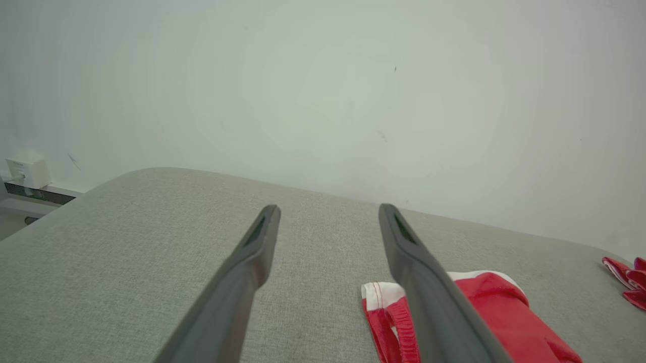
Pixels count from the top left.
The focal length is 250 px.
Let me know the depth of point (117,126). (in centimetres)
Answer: 64.8 cm or so.
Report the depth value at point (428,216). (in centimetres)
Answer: 44.1 cm from the camera.
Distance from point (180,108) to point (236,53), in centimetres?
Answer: Straight line: 20.7 cm.
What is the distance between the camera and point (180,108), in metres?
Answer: It's 0.625 m away.
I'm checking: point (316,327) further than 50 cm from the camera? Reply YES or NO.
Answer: NO
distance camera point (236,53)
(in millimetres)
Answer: That's 567 mm.
